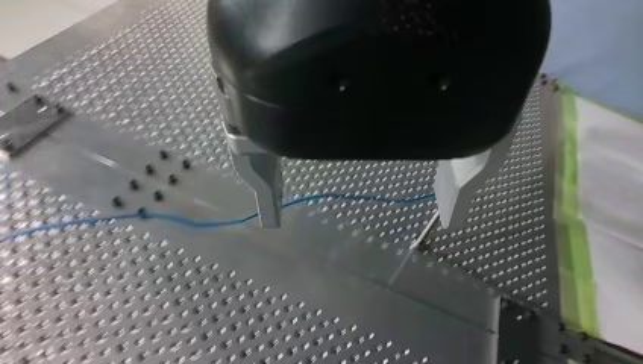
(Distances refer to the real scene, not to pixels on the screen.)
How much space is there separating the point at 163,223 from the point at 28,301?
0.467 feet

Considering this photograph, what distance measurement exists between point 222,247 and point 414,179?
0.30 meters

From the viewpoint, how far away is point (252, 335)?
1.463 feet

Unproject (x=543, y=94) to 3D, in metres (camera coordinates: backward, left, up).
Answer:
(-0.962, -0.451, 0.211)

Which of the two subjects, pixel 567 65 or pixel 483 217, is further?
pixel 567 65

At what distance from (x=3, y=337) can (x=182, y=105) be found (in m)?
0.36

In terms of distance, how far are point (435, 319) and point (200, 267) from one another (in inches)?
10.37

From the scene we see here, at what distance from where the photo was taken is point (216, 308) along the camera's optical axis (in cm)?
45.5

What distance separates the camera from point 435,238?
0.60 metres

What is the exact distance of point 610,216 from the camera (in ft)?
2.44

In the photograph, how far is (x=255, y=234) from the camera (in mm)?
528

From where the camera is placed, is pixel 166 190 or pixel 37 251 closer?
pixel 37 251

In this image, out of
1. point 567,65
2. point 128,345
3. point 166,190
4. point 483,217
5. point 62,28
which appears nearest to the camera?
point 128,345

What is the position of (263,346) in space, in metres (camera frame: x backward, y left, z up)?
(-0.441, 0.061, -0.144)

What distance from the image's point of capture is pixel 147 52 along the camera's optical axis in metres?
0.70

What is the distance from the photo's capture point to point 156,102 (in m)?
0.63

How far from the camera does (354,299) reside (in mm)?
505

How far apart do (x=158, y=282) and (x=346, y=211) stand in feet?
0.80

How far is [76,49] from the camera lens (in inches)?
26.19

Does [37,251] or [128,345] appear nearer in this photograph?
[128,345]

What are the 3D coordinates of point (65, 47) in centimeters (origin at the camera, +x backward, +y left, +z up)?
(-66.1, 37.3, 21.2)

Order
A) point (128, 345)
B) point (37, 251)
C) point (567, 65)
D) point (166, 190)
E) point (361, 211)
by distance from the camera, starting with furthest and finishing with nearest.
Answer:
1. point (567, 65)
2. point (361, 211)
3. point (166, 190)
4. point (37, 251)
5. point (128, 345)

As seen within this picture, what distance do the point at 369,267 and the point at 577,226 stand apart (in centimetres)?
36.4
